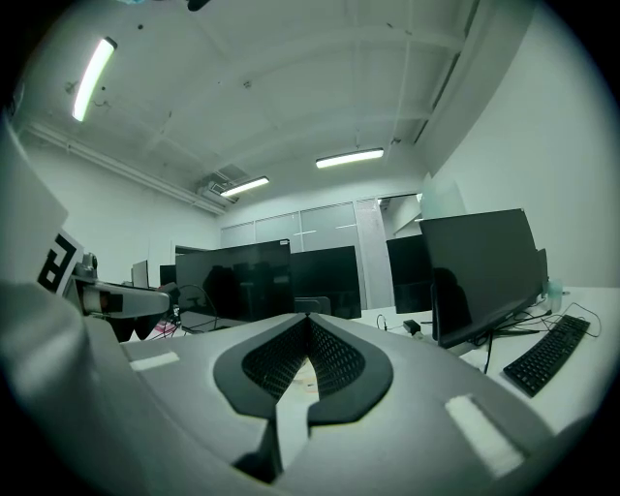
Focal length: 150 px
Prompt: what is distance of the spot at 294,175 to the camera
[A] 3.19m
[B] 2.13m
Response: [A] 3.19m

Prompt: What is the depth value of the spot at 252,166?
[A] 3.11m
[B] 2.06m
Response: [A] 3.11m

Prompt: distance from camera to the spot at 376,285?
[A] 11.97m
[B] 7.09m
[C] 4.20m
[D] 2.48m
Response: [D] 2.48m

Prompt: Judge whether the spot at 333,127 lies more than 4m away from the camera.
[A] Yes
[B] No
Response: [B] No

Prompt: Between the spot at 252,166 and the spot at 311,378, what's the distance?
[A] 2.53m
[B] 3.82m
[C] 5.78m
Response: [B] 3.82m

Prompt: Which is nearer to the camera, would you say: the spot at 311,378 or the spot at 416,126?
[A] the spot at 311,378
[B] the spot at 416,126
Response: [A] the spot at 311,378

